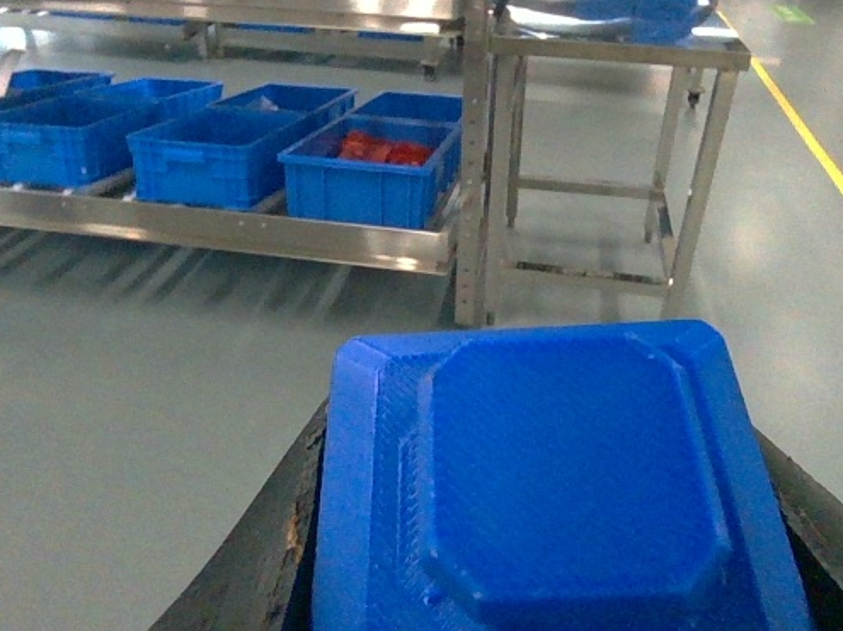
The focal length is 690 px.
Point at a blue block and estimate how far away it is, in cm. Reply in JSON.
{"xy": [550, 488], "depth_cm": 6.5}
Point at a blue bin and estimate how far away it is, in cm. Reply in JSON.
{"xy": [331, 187], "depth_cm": 157.5}
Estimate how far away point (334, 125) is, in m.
1.89
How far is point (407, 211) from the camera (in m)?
1.57
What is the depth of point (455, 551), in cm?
6.1
